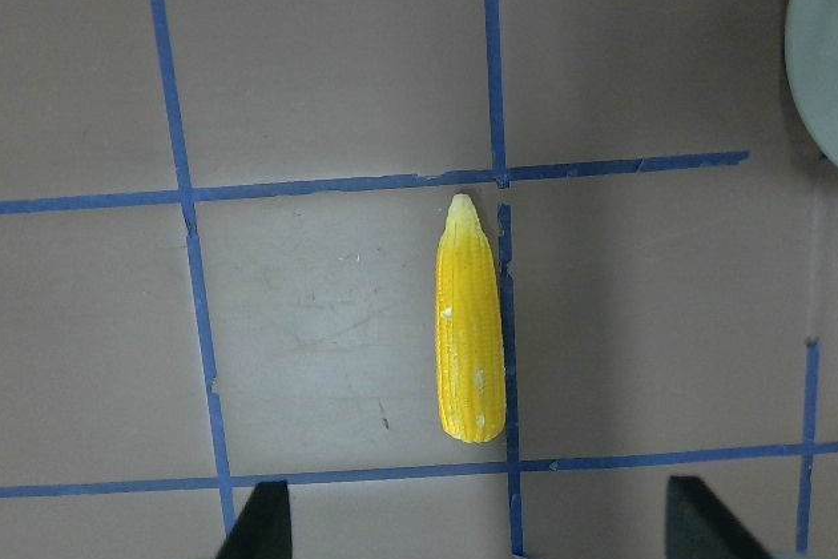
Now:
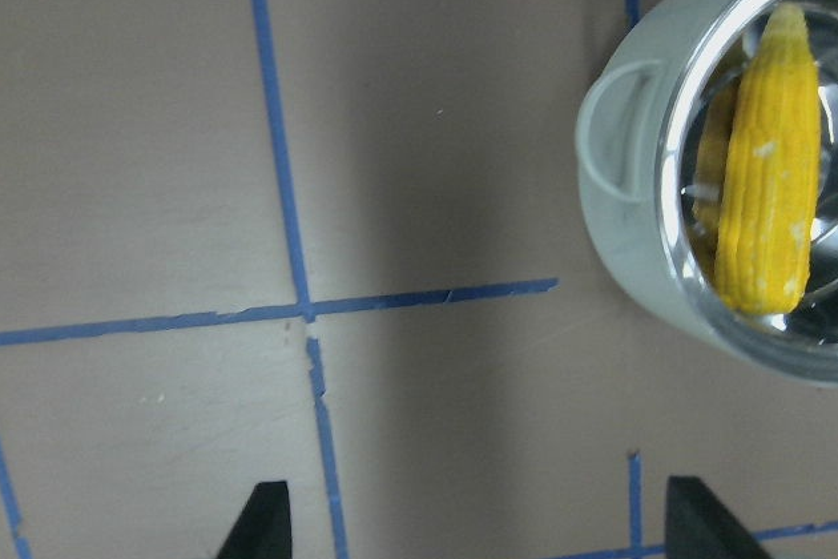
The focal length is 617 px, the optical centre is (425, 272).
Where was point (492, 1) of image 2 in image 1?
out of view
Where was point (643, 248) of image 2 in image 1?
out of view
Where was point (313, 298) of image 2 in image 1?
[509, 164]
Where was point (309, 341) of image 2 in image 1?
[501, 207]
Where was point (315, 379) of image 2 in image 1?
[504, 247]
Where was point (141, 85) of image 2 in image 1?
out of view
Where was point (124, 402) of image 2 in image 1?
[323, 260]
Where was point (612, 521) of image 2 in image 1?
[786, 412]
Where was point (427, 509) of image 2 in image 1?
[601, 387]
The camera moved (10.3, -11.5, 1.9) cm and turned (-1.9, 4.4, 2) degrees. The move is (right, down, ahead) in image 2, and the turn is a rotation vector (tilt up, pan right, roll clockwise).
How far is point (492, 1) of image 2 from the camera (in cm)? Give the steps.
Match in image 1: out of view, so can't triangulate
Depth by eye ≈ 40.4 cm
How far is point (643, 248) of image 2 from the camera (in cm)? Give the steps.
Match in image 1: out of view, so can't triangulate
Depth by eye ≈ 33.9 cm
